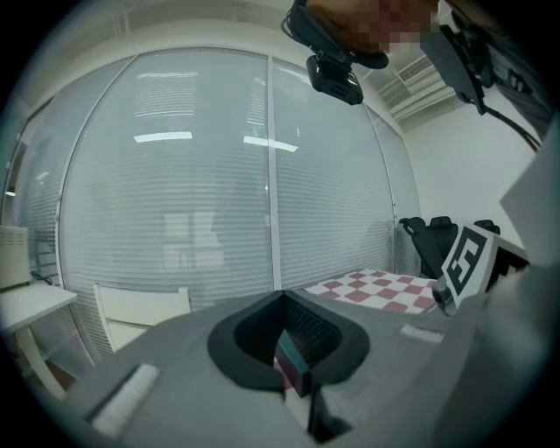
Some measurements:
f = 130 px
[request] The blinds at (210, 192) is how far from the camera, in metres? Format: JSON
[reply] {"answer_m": 0.433}
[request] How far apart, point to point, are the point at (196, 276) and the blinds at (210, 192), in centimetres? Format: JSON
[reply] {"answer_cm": 29.9}
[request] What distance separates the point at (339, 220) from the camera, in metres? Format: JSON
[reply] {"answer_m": 0.660}
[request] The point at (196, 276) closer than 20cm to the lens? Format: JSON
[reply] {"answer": false}
